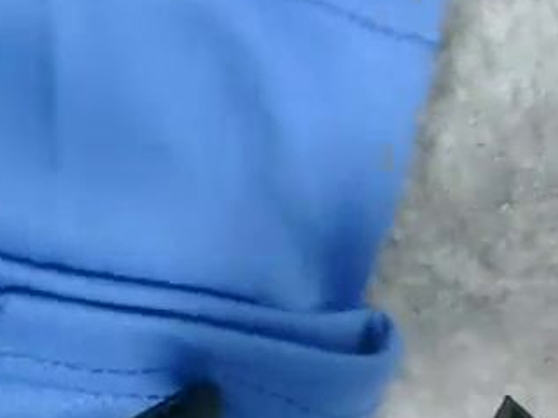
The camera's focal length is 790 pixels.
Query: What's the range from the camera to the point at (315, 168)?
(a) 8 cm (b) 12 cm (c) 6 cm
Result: (b) 12 cm
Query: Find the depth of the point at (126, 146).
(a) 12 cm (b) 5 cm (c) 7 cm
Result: (a) 12 cm
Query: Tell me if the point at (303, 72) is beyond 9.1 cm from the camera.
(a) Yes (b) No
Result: (a) Yes
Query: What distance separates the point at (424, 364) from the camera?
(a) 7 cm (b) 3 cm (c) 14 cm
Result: (c) 14 cm
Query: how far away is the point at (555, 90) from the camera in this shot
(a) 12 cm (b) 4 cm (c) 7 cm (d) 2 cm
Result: (a) 12 cm
